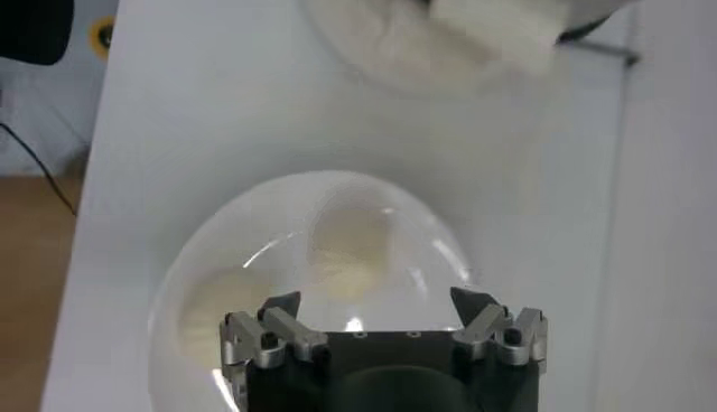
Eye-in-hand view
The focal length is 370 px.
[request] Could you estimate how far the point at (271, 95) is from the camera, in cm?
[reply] About 35cm.
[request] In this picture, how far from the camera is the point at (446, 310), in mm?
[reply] About 392mm.
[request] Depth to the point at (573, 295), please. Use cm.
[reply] About 46cm.
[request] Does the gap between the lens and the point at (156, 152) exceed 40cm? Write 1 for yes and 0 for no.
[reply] 0
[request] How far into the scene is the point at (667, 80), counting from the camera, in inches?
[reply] About 18in.
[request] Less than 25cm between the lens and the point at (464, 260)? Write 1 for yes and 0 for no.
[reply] 0
